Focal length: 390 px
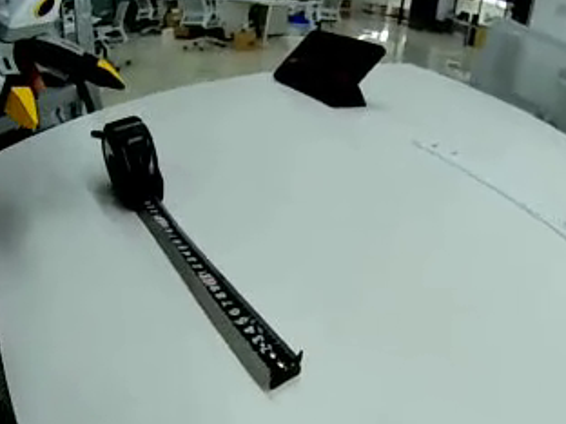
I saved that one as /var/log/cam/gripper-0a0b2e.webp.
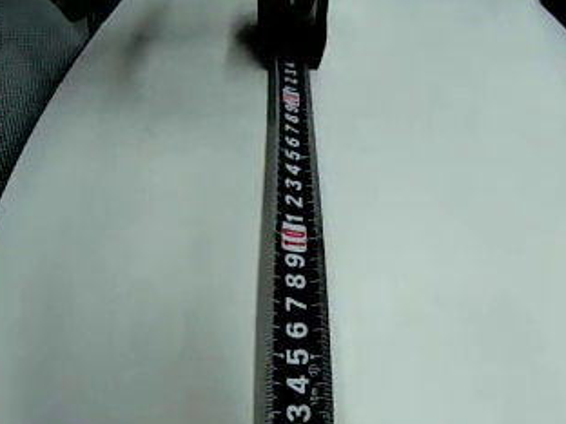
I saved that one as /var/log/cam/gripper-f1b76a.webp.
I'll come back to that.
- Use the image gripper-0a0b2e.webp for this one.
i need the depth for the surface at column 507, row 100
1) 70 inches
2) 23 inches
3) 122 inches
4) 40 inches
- 4)
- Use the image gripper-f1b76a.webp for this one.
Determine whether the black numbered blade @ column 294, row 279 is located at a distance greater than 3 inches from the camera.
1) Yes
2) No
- 1)
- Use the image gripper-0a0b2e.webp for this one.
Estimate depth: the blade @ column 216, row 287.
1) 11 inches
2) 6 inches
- 1)
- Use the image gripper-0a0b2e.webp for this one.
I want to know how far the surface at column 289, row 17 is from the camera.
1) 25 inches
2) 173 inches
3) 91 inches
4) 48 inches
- 2)
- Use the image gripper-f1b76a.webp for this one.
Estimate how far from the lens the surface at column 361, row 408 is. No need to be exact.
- 5 inches.
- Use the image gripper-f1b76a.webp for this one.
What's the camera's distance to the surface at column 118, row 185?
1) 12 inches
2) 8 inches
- 2)
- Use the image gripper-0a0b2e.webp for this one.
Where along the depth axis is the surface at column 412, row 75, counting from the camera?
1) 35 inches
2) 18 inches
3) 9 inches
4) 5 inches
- 1)
